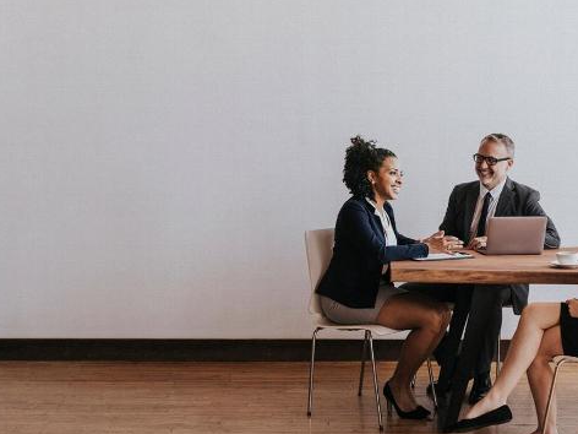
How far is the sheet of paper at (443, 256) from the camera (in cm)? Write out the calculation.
Endpoints: (413, 258), (472, 255)
Physical size ≈ 25.8 cm
Size in pixels = √((472 - 413)² + (258 - 255)²) = 59 px
Focal length ≈ 980 px
Depth = focal length × physical size / size in pixels = 980 × 25.8 / 59 = 428.5 cm
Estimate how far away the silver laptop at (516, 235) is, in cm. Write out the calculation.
Endpoints: (485, 236), (546, 235)
Physical size ≈ 27.4 cm
Size in pixels = √((546 - 485)² + (236 - 235)²) = 61 px
Depth = focal length × physical size / size in pixels = 980 × 27.4 / 61 = 440.2 cm
